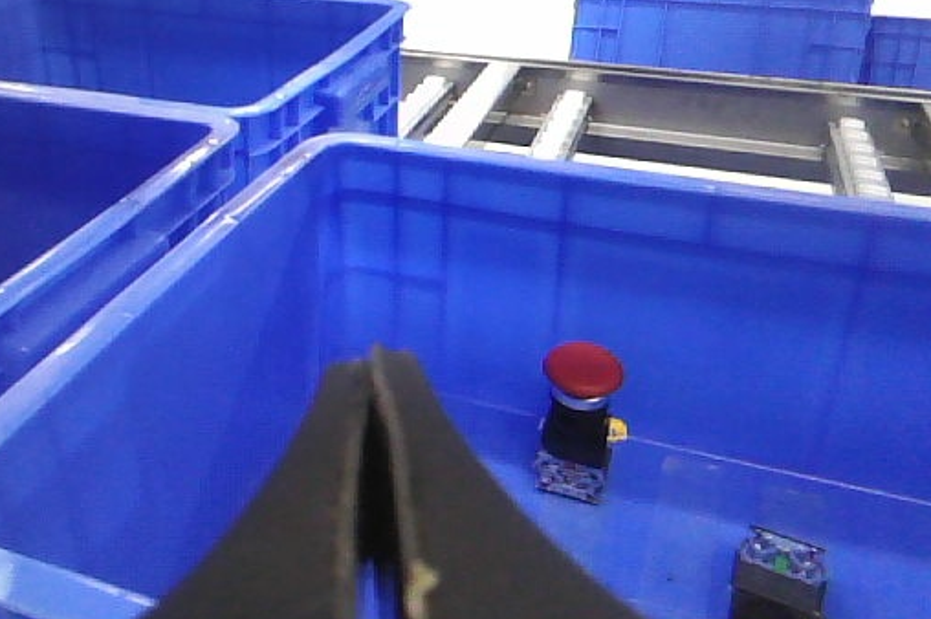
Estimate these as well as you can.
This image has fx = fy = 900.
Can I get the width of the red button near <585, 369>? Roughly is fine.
~4cm
